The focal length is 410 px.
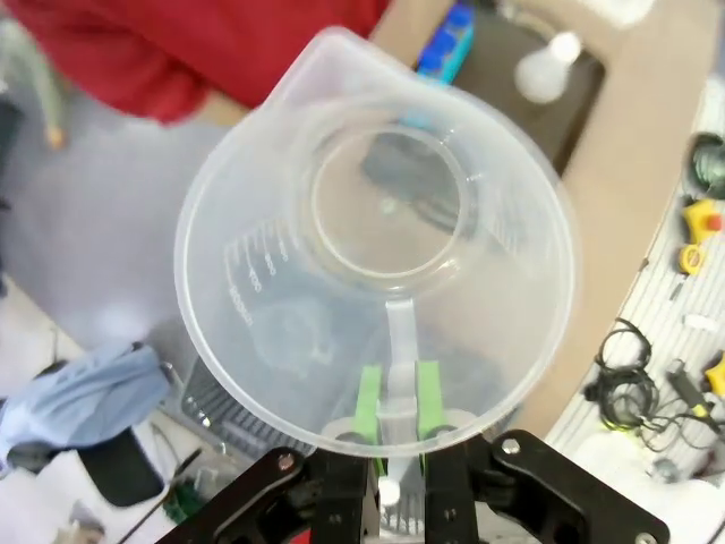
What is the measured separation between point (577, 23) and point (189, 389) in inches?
35.96

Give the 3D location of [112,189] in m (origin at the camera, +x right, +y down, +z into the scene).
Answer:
(-1.211, -0.425, 1.685)

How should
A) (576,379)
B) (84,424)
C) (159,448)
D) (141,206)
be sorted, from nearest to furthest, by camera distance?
(576,379) → (84,424) → (141,206) → (159,448)

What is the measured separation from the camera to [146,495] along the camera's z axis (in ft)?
4.372

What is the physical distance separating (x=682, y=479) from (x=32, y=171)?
123.40 inches

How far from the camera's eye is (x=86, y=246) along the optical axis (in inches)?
68.41

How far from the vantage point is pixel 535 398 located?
0.650 metres

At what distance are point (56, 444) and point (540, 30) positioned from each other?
1803 millimetres

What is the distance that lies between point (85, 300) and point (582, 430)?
2168 mm

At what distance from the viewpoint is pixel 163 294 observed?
1.701 meters

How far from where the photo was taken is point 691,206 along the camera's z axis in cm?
65.6

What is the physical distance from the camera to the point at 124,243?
170.5 centimetres

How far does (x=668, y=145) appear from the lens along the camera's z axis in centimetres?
57.1

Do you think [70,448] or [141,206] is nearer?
[70,448]

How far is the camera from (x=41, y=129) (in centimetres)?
172.0

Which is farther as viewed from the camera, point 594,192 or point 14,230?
point 14,230

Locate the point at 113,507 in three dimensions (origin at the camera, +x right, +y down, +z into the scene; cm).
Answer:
(-111.4, 101.2, 137.8)
